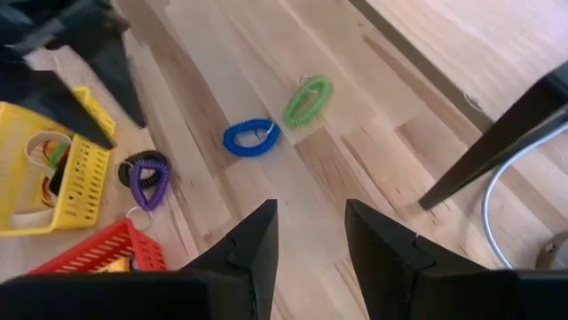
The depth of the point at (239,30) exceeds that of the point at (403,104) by 3.1 in.
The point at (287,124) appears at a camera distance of 12.1 in.
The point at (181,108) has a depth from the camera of 13.6 in.
